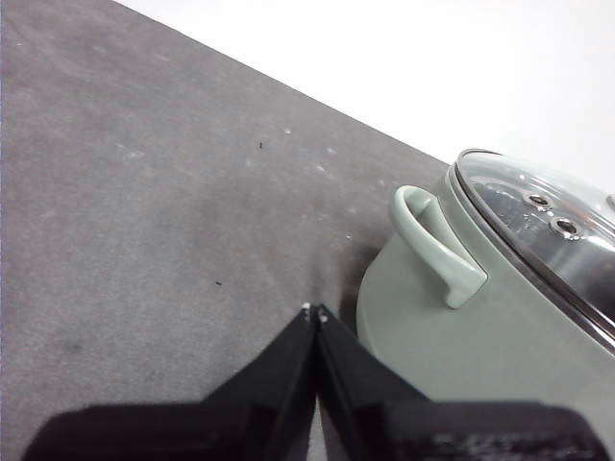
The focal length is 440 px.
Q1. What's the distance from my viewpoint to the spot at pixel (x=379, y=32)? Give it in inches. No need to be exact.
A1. 28 in

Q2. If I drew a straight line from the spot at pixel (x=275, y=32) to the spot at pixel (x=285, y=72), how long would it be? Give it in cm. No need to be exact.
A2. 6 cm

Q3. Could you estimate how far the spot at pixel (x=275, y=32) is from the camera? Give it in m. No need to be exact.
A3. 0.70 m

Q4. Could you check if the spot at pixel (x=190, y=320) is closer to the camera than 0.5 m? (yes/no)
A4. yes

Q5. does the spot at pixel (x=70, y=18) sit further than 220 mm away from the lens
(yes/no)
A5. yes

